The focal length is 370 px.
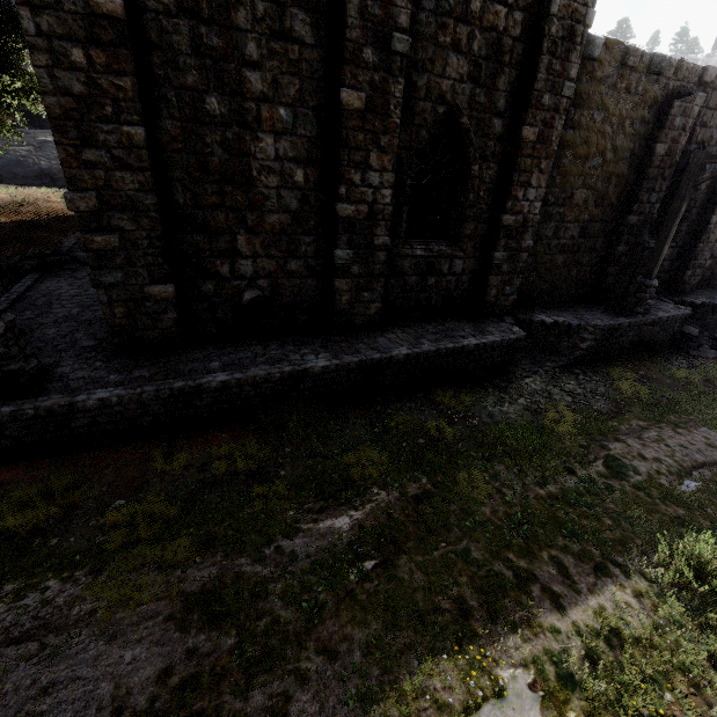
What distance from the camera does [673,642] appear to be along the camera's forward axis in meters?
4.45

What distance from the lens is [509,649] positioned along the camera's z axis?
4134 millimetres

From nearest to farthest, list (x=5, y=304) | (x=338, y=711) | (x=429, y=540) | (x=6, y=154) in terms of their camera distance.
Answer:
(x=338, y=711) → (x=429, y=540) → (x=5, y=304) → (x=6, y=154)

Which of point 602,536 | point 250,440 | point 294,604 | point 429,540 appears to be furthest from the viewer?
point 250,440

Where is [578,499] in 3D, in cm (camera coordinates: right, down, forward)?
(380, 244, 638)

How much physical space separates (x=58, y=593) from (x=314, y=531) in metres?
3.00

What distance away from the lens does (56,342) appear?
808cm

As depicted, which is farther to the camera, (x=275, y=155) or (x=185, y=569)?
(x=275, y=155)

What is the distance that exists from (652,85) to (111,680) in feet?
53.8

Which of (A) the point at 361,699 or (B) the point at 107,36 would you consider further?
(B) the point at 107,36

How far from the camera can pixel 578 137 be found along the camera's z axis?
1002cm

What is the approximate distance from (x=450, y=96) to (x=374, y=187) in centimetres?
260

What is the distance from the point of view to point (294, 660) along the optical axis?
12.7ft

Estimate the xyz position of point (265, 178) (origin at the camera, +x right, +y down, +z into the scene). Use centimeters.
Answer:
(-186, -361, 747)

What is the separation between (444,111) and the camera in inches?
322

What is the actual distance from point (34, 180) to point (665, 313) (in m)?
36.5

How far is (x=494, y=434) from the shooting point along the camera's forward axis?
756 centimetres

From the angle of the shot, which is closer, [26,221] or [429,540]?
[429,540]

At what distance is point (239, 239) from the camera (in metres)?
7.80

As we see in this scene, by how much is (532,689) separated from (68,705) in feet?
14.8

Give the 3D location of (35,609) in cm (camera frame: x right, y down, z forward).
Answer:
(-354, 275, 407)

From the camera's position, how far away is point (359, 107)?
7.15 meters

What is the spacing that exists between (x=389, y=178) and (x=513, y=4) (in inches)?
174
